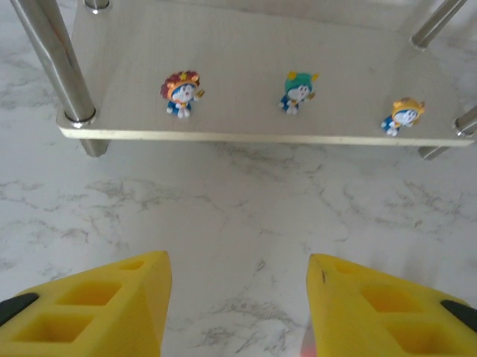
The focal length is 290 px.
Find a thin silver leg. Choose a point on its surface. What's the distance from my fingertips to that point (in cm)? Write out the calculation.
Where the fingertips would meet: pixel (240, 268), depth ≈ 9.5 cm
Thin silver leg: pixel (40, 15), depth ≈ 17.8 cm
Forward = object depth - fingertip depth = 17.8 - 9.5 = 8.3 cm
Right of the fingertips ≈ -12.2 cm
Down from the fingertips ≈ -13.0 cm
Total distance = √(forward² + right² + down²) = √(8.3² + (-12.2)² + (-13.0)²) = 19.7 cm
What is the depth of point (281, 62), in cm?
36.4
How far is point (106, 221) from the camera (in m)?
0.30
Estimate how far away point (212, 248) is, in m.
0.31
